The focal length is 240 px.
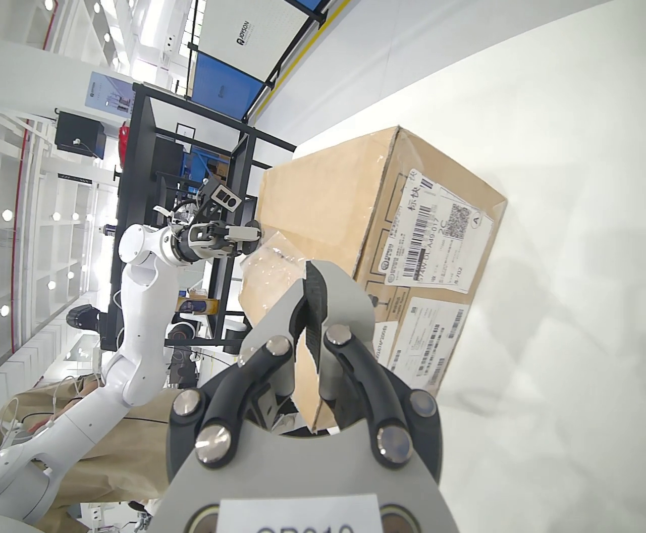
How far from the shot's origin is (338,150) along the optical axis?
224 mm

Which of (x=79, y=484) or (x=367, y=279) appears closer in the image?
(x=367, y=279)

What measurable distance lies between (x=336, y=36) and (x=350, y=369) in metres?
2.93

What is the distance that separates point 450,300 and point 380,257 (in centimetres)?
10.9

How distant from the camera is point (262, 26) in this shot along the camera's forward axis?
2.45 meters

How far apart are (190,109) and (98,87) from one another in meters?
4.07

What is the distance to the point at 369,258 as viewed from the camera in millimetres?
188

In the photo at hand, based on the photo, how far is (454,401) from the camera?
0.864 ft

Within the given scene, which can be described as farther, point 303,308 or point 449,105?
point 449,105

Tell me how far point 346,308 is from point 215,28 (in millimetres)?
3685

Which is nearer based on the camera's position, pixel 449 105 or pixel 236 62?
pixel 449 105

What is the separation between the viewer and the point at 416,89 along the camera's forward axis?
1.184 feet

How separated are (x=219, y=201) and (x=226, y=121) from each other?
1.568ft

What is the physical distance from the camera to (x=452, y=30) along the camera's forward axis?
3.502 ft

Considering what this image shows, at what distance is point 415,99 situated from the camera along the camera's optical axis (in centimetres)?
36.0

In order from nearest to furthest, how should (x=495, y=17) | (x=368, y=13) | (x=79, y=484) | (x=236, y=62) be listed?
(x=79, y=484), (x=495, y=17), (x=368, y=13), (x=236, y=62)

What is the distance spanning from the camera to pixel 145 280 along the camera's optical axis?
1.533 ft

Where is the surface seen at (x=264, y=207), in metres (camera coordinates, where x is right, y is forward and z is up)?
(-0.083, 0.392, 0.087)

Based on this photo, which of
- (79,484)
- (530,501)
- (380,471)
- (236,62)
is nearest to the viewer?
(380,471)

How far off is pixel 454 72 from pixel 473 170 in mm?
146

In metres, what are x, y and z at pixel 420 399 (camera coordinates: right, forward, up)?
(0.030, 0.069, -0.039)

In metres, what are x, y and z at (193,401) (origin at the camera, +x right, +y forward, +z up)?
(-0.034, 0.068, -0.039)

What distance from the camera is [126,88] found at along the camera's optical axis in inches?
128.46
